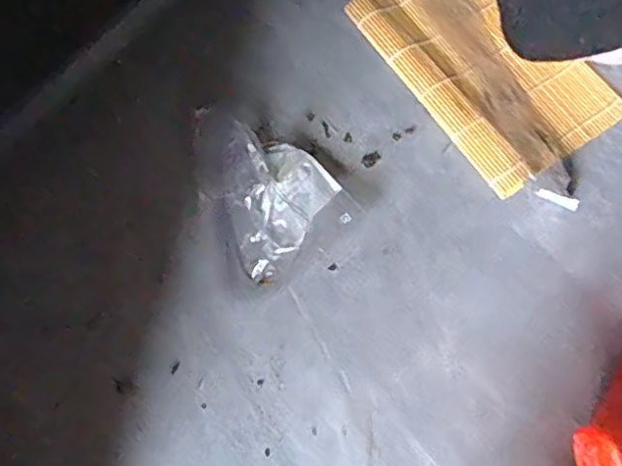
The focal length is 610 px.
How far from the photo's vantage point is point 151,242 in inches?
19.84

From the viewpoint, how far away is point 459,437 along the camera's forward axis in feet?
1.50

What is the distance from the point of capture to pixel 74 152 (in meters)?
0.49

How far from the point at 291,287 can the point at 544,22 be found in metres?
0.28

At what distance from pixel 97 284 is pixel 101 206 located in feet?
0.21

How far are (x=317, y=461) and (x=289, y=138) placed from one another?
266 mm

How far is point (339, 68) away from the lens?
56.5 cm

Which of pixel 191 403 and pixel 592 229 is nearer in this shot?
pixel 191 403

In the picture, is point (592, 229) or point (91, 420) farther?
point (592, 229)

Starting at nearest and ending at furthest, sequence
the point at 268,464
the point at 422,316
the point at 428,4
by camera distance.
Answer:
the point at 268,464, the point at 422,316, the point at 428,4

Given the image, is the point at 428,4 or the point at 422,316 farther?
the point at 428,4

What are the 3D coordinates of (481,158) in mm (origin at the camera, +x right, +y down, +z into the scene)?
(143, -62, 521)

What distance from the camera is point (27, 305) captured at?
47.1cm

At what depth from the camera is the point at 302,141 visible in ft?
1.76

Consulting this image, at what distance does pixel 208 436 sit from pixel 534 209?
1.098ft

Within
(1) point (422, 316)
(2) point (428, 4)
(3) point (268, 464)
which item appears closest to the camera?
(3) point (268, 464)

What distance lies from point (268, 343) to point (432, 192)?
192 mm

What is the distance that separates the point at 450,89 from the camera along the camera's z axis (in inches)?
21.47

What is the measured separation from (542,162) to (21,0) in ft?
1.41

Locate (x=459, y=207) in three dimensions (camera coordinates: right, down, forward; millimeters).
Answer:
(128, -22, 533)

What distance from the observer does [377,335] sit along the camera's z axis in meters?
0.49

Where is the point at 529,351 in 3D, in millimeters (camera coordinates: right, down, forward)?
(171, 93, 478)

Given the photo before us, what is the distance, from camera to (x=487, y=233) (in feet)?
1.73
